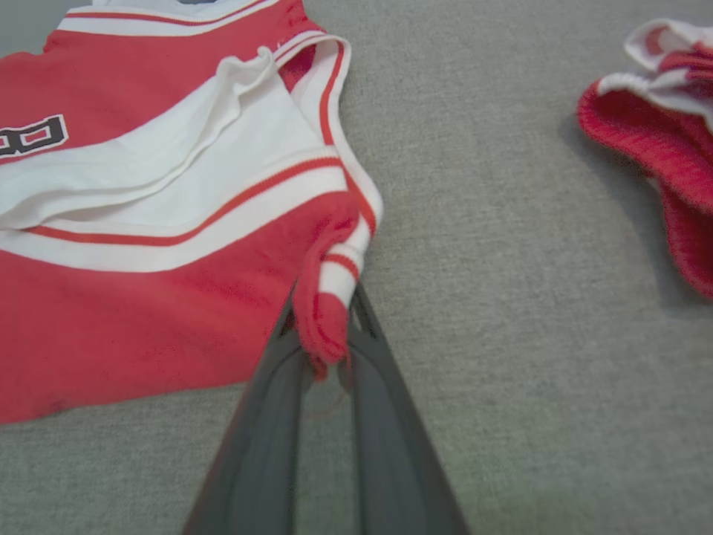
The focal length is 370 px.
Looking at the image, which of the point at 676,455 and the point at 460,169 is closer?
the point at 676,455

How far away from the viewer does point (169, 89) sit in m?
0.177

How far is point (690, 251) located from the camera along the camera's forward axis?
0.120m

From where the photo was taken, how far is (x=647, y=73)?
125 millimetres

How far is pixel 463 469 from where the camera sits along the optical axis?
10.8cm

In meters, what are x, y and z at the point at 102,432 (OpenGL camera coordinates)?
(-0.083, -0.054, -0.112)

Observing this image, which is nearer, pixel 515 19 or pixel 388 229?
pixel 388 229

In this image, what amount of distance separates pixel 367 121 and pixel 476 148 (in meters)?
0.048

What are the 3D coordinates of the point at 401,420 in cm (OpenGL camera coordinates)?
(0.8, -2.6, -6.3)

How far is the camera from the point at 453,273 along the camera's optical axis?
0.431 ft

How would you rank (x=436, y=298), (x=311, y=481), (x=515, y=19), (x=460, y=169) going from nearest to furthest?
(x=311, y=481) < (x=436, y=298) < (x=460, y=169) < (x=515, y=19)

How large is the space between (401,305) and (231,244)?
0.198 feet

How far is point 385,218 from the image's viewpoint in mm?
141

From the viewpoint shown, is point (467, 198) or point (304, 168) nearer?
point (304, 168)

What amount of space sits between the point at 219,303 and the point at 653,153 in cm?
15.4

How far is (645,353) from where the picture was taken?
0.120m

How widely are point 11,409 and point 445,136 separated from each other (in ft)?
0.629

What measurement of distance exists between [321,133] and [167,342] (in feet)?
0.323

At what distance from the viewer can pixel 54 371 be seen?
0.113 metres

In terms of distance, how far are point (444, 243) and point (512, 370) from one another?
0.048 metres

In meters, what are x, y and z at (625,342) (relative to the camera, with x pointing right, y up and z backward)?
(0.086, -0.024, -0.121)

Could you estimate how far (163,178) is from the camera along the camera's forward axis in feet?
0.459

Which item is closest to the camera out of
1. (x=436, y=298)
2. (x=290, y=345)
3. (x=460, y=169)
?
(x=290, y=345)
